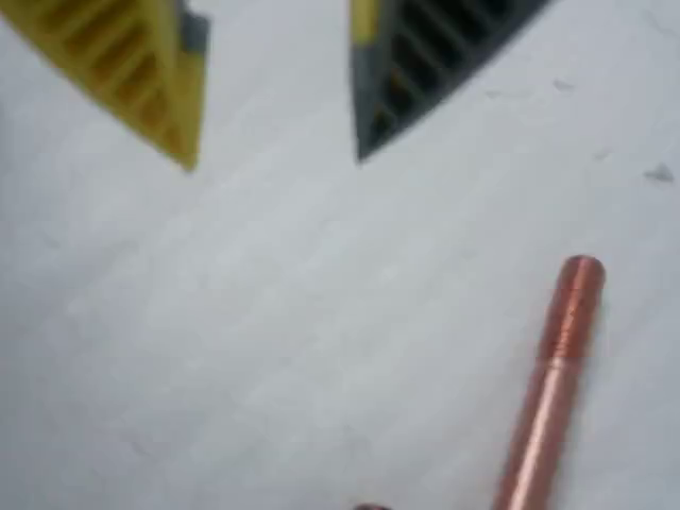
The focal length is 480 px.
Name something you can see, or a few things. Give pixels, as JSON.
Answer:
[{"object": "copper bolt", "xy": [551, 373]}]

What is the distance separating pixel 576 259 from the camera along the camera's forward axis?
0.204m
